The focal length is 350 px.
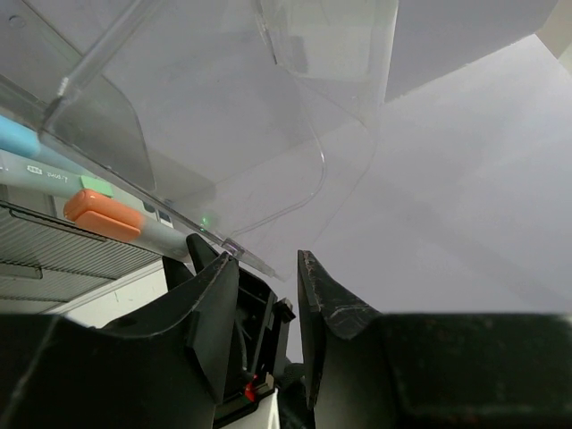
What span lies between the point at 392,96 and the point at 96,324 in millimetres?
764

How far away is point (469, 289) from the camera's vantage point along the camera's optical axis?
26.71 inches

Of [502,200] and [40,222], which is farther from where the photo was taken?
[502,200]

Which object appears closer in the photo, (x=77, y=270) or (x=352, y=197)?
(x=77, y=270)

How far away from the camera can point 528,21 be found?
2.689ft

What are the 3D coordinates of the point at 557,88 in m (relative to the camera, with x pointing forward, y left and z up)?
(0.766, -0.614, 0.287)

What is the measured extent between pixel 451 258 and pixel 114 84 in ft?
2.17

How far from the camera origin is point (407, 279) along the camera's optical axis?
714 millimetres

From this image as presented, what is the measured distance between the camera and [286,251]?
30.80 inches

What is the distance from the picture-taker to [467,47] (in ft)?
2.67

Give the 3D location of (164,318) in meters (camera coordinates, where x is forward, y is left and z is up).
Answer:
(0.077, 0.025, -0.022)

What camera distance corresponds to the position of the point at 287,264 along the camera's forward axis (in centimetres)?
77.4

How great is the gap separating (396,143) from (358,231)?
0.726ft

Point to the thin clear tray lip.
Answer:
(254, 257)

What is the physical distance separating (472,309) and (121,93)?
0.69 metres

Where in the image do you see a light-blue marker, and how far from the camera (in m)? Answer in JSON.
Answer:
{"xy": [23, 143], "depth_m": 0.241}

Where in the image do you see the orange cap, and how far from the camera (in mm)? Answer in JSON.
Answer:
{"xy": [103, 214], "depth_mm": 225}

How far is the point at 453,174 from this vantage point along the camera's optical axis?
74.9 cm

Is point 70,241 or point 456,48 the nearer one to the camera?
point 70,241

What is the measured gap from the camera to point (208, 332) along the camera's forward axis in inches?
3.27
